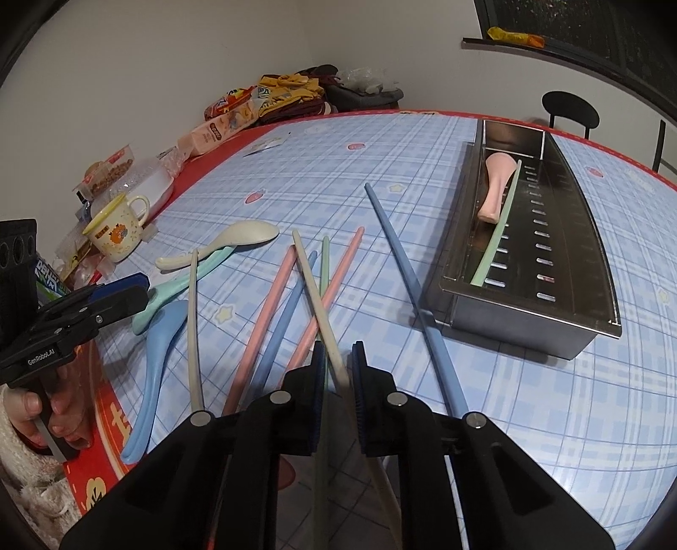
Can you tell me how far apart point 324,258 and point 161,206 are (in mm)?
415

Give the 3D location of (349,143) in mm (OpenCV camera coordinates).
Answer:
(20, -209, 354)

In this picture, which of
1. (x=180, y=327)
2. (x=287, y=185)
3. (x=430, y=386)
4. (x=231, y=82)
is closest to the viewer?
(x=430, y=386)

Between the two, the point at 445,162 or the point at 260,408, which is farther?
the point at 445,162

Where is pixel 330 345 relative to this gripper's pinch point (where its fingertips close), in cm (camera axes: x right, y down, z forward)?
(-0.5, -0.2, 0.9)

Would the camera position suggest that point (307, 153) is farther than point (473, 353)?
Yes

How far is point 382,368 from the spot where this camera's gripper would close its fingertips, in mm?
24

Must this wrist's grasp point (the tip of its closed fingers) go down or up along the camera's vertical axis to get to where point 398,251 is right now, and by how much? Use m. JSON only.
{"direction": "up", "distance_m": 0.057}

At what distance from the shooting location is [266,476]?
46mm

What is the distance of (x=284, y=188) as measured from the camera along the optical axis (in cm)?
29.8

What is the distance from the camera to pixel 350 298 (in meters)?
0.165

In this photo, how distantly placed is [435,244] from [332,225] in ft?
0.294

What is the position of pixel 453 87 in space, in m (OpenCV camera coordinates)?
(0.512, -0.848, 0.819)

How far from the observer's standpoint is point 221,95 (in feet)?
2.299

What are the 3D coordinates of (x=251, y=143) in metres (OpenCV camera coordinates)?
(-0.197, -0.322, 0.523)

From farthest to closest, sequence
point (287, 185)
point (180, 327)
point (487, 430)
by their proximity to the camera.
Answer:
1. point (287, 185)
2. point (180, 327)
3. point (487, 430)

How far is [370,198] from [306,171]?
0.418 feet

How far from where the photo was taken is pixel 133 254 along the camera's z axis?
12.63 inches

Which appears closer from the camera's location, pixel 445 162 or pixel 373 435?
pixel 373 435

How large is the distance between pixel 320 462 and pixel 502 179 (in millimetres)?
261

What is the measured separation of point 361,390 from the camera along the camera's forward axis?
87 mm

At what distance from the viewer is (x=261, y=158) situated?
413 mm

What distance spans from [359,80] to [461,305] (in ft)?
3.457

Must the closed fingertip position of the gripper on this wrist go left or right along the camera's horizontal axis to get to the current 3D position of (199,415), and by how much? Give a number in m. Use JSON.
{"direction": "left", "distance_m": 0.044}

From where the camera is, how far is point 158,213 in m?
0.402

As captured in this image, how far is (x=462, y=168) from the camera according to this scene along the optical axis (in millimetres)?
239

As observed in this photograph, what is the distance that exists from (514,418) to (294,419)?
0.337ft
